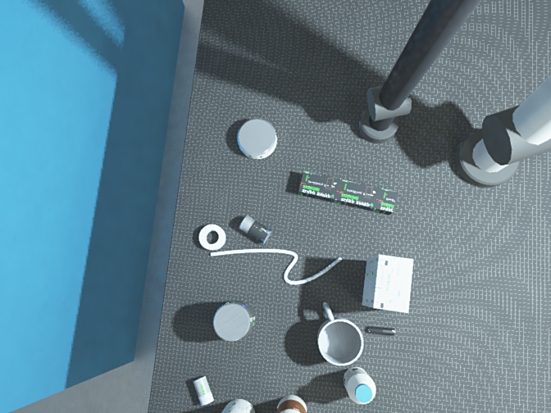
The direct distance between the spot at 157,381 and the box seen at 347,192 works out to 22 in.
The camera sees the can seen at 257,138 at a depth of 40 in.
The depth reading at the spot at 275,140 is 40 in.
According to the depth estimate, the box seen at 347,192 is 38 in from the camera.
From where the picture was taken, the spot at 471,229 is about 39 in away.
